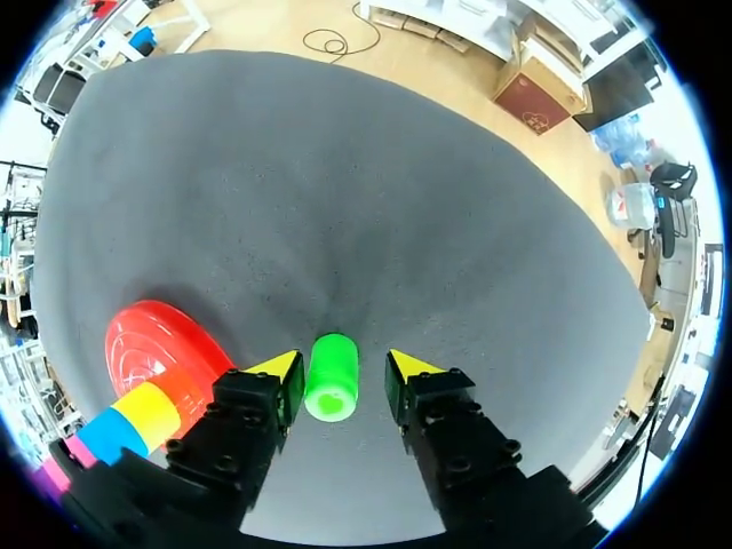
What's the camera depth reading for point x=515, y=110, in m? Digits only.
Answer:
0.757
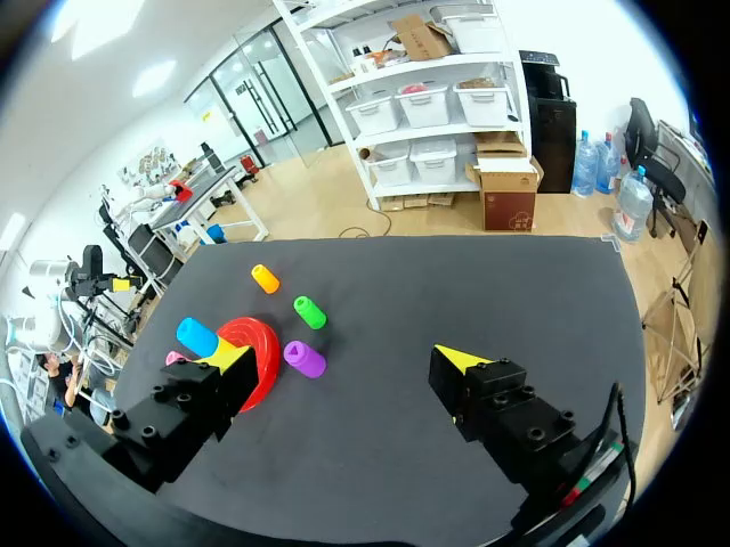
What's the camera depth reading for point x=152, y=259, in m? Digits only.
Answer:
1.640
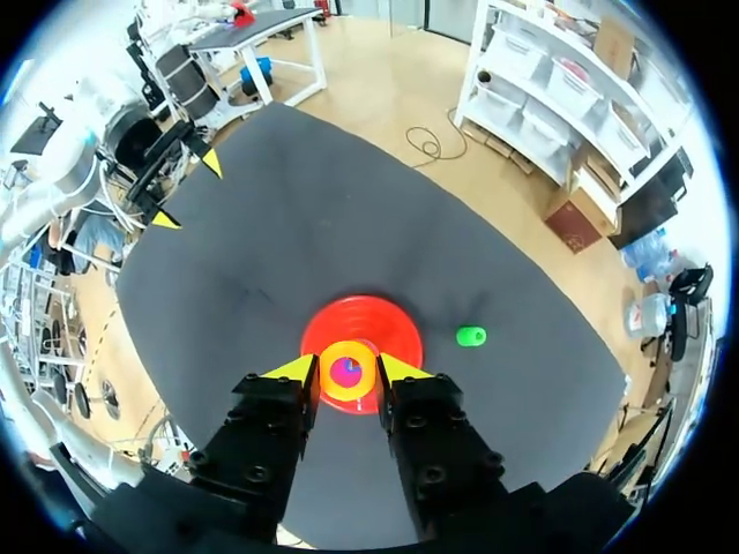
What's the camera depth reading for point x=445, y=365, in m? Digits only.
Answer:
0.316
